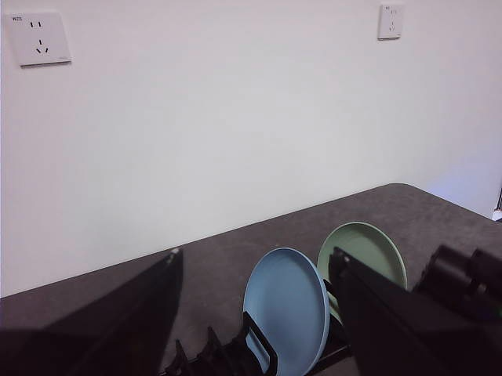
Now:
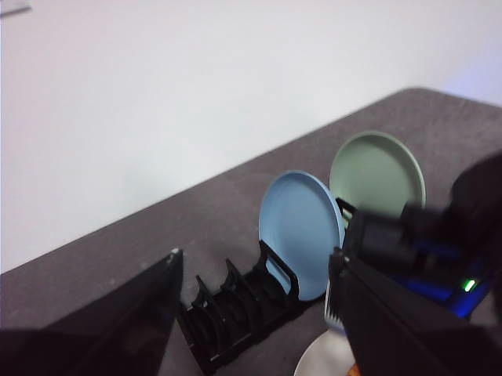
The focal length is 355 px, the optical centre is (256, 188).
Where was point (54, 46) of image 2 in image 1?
[84, 100]
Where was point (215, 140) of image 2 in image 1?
[212, 204]
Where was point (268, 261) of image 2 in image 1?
[249, 335]
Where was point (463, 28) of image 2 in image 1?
[449, 139]
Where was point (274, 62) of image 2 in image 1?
[279, 143]
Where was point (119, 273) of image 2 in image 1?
hidden
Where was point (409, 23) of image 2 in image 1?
[401, 127]
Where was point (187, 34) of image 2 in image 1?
[205, 108]
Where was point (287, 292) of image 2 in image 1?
[264, 371]
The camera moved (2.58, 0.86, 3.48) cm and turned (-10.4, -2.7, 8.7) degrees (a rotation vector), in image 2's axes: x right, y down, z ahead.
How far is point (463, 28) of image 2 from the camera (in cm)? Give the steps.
Same point in image 1: (449, 139)
Lens distortion: small
Without the rotation = (449, 139) rotated by (10.4, 2.7, -8.7) degrees = (466, 36)
Disparity in y = 36 − 28 = 8 px, too small to triangulate
Depth by eye ≈ 106.7 cm
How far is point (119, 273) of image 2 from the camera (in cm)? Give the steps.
Same point in image 1: hidden, so can't triangulate
Depth by eye ≈ 70.9 cm
